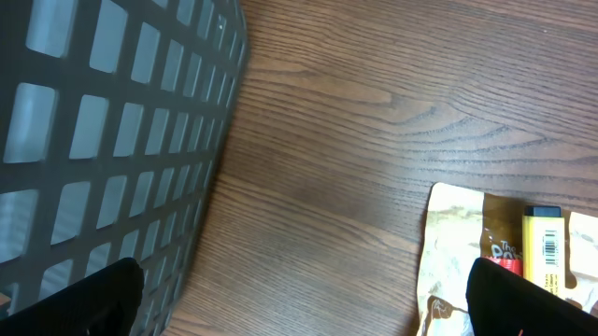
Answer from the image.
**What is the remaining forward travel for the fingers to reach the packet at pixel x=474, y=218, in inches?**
About 5.7 inches along the axis.

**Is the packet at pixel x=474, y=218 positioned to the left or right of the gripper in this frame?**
Easy: right.

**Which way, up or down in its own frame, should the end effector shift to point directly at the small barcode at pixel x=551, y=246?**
You'd move down.

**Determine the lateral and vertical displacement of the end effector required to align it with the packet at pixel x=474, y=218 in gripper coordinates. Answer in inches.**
It's 6.0 inches to the right and 3.2 inches down in the gripper's frame.

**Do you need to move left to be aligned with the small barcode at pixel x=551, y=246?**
nope

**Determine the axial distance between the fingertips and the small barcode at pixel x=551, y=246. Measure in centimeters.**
About 10.5 centimeters, forward only.

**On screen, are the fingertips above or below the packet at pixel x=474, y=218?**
The fingertips appear below the packet at pixel x=474, y=218 in the photo.

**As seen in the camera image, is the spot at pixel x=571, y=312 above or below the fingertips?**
The spot at pixel x=571, y=312 appears below the fingertips in the camera image.

